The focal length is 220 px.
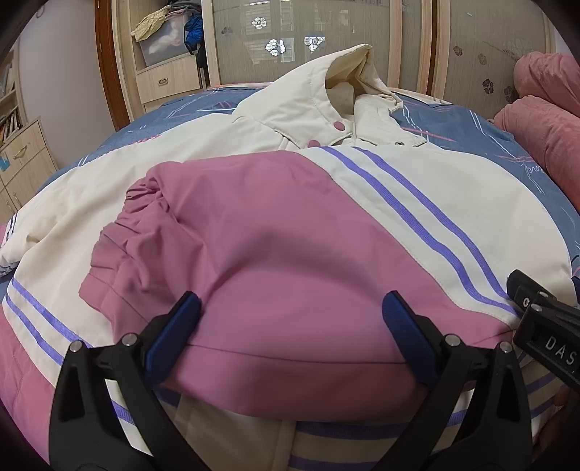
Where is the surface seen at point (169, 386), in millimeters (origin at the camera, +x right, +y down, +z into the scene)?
(-57, 73, 74)

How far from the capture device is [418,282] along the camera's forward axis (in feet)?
0.37

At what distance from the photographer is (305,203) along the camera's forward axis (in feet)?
0.43

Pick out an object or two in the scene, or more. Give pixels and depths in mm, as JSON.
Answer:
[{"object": "pink sleeve", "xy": [276, 254], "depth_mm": 117}, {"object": "jacket", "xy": [417, 203], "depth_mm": 137}]

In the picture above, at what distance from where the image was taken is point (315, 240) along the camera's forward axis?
4.70 inches

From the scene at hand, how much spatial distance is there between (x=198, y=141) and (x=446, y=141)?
0.44m

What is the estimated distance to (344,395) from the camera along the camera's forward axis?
75 millimetres

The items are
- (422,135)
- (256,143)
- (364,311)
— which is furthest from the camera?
(422,135)

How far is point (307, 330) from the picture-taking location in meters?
0.09

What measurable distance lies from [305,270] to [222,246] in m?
0.05

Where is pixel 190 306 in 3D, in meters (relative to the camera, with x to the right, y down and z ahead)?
(-0.048, 0.036, 0.095)

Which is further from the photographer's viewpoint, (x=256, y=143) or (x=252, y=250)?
(x=256, y=143)

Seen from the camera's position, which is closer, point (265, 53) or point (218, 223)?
point (218, 223)

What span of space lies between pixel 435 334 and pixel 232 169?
0.15m

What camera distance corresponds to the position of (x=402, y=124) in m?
0.38

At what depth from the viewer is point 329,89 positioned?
0.32 meters

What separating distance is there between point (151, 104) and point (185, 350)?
1.41m

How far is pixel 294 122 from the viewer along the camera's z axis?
24.1 centimetres
